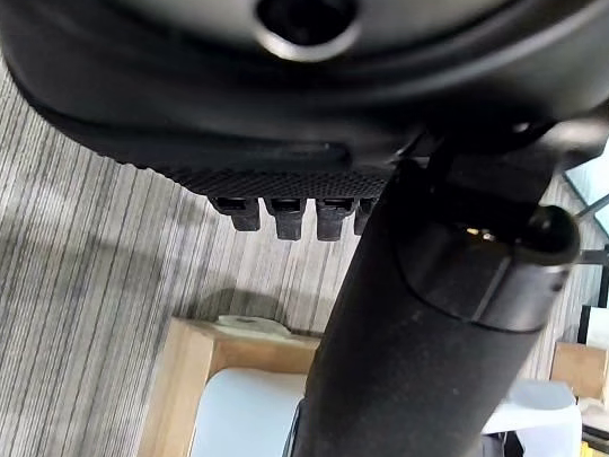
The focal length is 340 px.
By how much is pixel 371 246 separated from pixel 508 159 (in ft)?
0.102

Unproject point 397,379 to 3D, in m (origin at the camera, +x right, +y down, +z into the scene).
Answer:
(0.021, 0.033, 0.072)

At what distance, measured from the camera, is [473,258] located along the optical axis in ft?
0.201

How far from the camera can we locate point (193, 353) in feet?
1.596

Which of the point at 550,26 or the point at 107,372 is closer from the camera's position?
the point at 550,26

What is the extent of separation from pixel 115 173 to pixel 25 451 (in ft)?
1.354

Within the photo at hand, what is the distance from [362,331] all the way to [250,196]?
2.77 inches

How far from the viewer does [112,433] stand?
0.519 metres

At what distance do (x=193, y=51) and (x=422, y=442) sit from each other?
90 mm

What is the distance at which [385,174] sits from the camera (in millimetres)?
88

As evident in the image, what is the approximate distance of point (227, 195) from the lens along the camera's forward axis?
119 millimetres

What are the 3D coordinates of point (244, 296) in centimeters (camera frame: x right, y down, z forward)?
(-11.7, 13.3, 65.8)

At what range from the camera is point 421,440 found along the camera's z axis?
7.5 cm

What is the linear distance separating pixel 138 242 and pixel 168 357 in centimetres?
19.5

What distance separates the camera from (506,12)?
0.138 ft

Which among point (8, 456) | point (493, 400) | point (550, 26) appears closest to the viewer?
point (550, 26)

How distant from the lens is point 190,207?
60.1cm

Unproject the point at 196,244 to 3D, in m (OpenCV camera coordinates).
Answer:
(-0.189, 0.030, 0.606)

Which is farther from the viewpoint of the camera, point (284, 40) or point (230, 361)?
point (230, 361)

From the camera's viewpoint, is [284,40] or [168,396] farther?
[168,396]

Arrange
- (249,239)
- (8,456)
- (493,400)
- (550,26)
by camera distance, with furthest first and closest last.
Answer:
1. (249,239)
2. (8,456)
3. (493,400)
4. (550,26)

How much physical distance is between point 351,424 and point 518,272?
5.3 centimetres

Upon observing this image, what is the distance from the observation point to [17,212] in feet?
1.537
